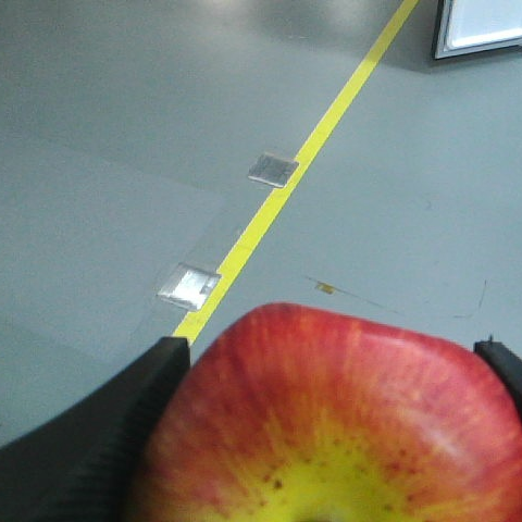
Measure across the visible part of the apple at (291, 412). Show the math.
Real size: about 6.3 cm
Edges: (164, 412), (516, 412)
Apparent size = 516 - 164 = 352 px
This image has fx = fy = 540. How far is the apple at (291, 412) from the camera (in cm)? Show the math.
Distance = focal length * real size / apparent size = 540 * 6.3 / 352 = 9.7 cm
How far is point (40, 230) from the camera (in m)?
1.472
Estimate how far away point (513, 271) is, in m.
1.356
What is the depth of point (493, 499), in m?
0.086
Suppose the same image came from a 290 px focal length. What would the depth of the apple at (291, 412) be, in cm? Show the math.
Distance = focal length * real size / apparent size = 290 * 6.3 / 352 = 5.2 cm
